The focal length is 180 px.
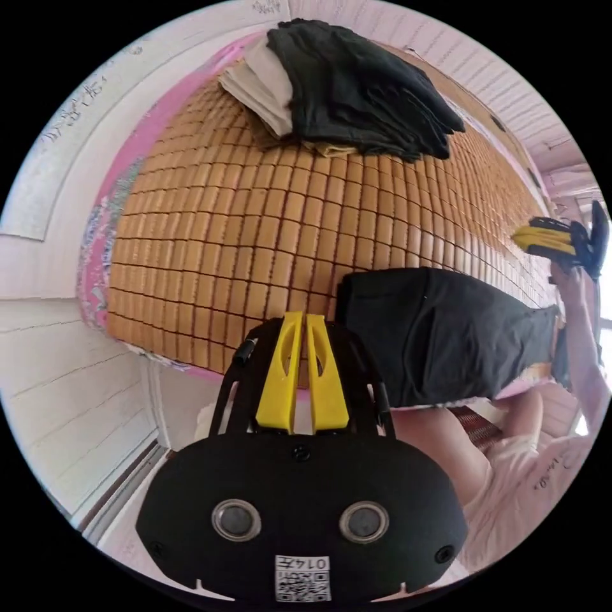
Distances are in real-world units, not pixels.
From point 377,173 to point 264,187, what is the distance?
172 mm

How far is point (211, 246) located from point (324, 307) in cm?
16.8

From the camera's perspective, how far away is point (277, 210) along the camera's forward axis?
0.665ft

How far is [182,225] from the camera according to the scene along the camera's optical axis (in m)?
0.195

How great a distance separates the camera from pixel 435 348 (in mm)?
225

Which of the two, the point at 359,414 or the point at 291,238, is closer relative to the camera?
the point at 359,414

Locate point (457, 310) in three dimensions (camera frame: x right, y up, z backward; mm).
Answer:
(246, 1, -233)

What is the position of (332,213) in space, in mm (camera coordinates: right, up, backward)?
(33, 129, -215)

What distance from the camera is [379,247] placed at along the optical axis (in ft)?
0.725

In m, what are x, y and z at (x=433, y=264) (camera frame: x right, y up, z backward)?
(0.193, 0.072, -0.230)

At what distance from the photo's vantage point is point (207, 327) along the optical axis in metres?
0.212

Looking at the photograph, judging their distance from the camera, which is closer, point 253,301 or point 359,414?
point 359,414

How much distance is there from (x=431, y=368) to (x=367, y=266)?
18.1 centimetres

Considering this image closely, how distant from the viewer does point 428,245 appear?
22.7 cm

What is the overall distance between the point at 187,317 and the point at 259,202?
7.07 inches

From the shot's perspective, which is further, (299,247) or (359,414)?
(299,247)

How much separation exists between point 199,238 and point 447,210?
400mm

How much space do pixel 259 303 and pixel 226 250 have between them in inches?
3.23

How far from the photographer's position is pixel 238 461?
41 millimetres

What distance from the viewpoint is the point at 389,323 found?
0.701ft

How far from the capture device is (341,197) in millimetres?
213
